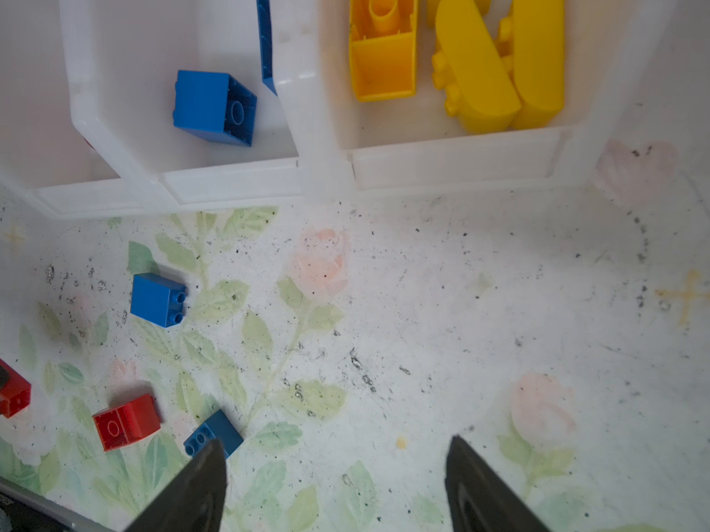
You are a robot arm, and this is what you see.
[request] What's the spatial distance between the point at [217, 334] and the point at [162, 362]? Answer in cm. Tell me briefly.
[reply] Looks like 6.7 cm.
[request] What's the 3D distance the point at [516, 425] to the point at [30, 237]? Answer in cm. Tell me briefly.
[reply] It's about 45.9 cm.
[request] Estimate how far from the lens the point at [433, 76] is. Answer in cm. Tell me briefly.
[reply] Depth: 17.2 cm.
